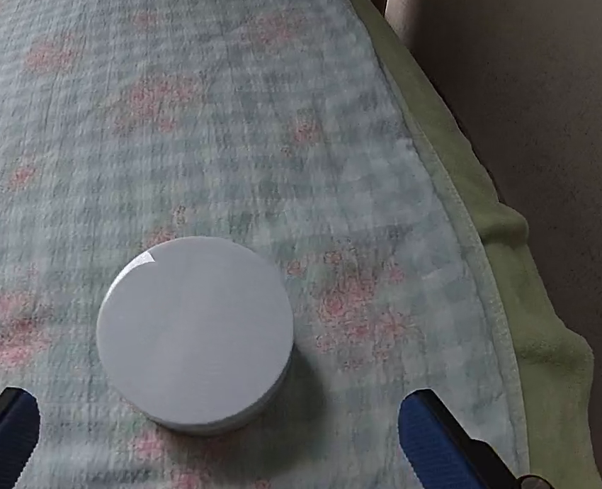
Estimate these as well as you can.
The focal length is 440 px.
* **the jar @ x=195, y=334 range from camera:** 0.137 m
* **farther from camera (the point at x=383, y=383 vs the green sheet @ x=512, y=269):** The green sheet @ x=512, y=269
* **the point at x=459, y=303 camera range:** 0.190 m
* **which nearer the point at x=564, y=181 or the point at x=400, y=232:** The point at x=400, y=232
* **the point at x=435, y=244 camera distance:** 0.205 m
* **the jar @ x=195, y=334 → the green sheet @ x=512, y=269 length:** 0.173 m
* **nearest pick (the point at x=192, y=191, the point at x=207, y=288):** The point at x=207, y=288
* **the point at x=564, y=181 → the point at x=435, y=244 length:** 0.248 m
